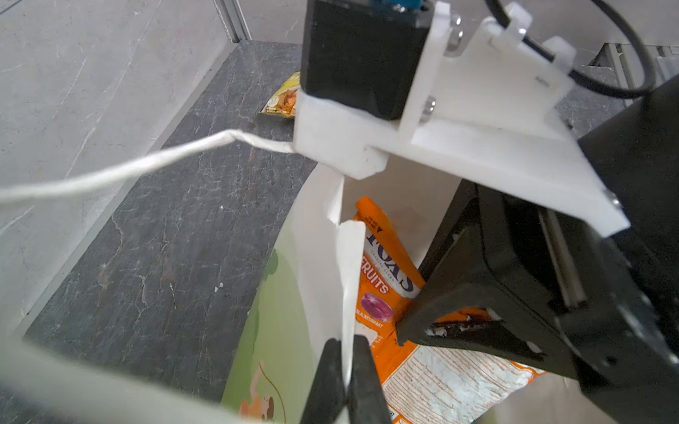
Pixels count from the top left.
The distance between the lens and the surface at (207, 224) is 436 millimeters.
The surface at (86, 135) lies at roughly 441 millimeters from the camera.
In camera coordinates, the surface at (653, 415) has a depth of 72 millimeters.
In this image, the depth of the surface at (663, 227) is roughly 74 millimeters.
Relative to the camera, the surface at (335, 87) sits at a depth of 80 millimeters.
